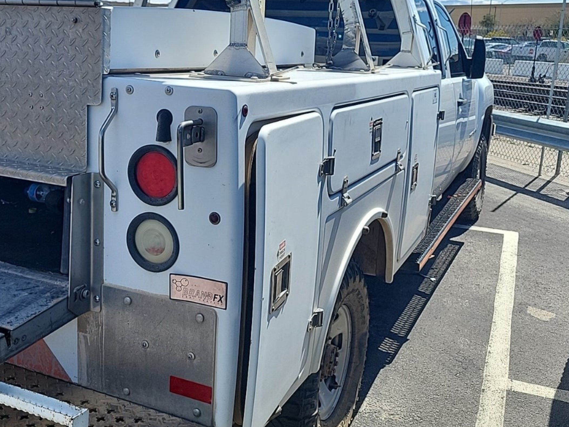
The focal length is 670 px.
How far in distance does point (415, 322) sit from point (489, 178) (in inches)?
232

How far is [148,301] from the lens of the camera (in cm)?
211

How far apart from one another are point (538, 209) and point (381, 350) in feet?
15.3

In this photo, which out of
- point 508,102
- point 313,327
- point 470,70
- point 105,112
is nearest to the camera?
point 105,112

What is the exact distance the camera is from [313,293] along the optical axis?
8.28 feet

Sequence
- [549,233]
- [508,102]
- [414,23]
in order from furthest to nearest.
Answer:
[508,102] → [549,233] → [414,23]

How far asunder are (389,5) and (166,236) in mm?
3719

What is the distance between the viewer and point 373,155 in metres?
3.06

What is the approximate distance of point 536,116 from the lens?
1440 centimetres

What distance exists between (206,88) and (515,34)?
26913 millimetres

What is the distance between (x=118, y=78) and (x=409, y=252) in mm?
2649

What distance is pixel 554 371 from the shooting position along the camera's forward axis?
429 cm

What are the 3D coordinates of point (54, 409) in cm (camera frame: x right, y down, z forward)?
(-62, 52, 179)

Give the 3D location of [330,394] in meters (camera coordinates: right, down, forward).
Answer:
(0.21, 0.85, 3.21)

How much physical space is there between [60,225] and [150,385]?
1459mm

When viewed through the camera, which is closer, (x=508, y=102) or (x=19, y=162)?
(x=19, y=162)

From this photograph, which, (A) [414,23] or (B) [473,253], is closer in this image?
(A) [414,23]

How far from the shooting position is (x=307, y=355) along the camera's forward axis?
2.57 m

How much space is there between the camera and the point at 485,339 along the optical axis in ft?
15.4

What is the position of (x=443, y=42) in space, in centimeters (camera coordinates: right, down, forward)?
(129, -140, 549)

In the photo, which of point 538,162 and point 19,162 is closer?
point 19,162

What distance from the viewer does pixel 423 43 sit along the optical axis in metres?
4.90

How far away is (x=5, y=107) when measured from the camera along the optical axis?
7.47 ft
